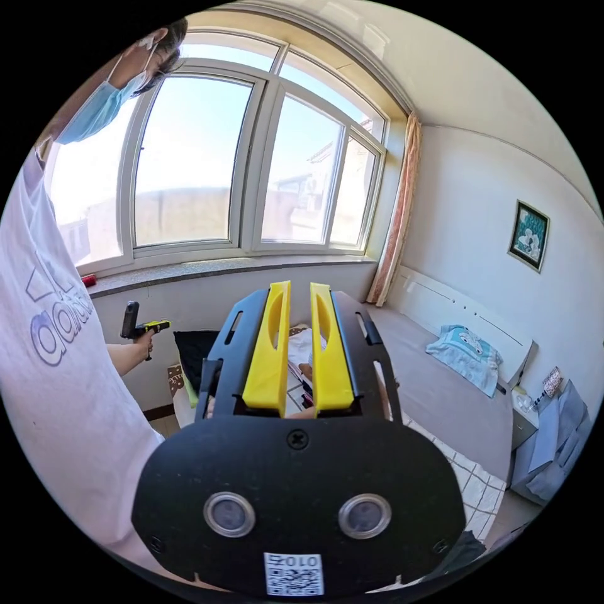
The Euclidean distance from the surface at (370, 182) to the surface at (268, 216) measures 132 cm.
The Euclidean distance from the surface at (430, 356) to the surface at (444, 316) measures 61 cm.
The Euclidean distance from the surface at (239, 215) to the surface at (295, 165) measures 55 cm.
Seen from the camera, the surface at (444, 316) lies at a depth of 158 cm.
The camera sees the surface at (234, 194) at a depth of 87 cm.
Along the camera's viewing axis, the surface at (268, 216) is 110 cm out.
